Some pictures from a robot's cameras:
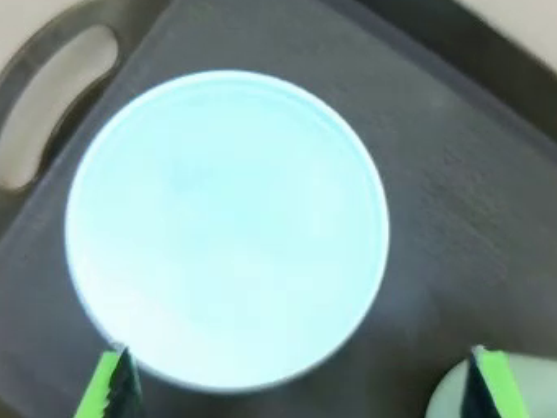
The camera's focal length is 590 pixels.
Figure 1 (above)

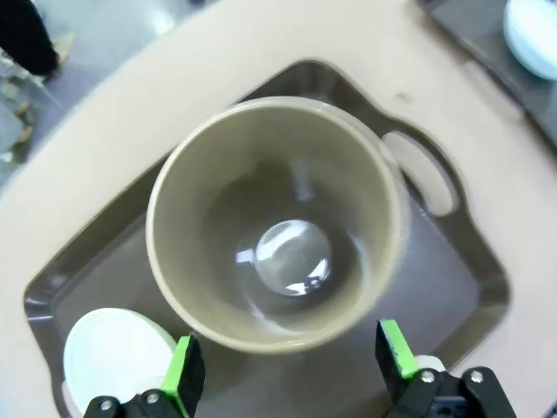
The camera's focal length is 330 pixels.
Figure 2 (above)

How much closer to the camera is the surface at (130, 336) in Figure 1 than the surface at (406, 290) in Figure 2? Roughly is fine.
5 cm
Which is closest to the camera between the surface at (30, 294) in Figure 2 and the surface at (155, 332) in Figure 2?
The surface at (155, 332) in Figure 2
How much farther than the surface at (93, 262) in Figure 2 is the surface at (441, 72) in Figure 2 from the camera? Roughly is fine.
4 cm
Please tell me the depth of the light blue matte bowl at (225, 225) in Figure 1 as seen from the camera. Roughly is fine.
21 cm
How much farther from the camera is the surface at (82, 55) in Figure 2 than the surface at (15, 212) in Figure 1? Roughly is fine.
107 cm
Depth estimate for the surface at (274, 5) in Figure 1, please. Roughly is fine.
26 cm
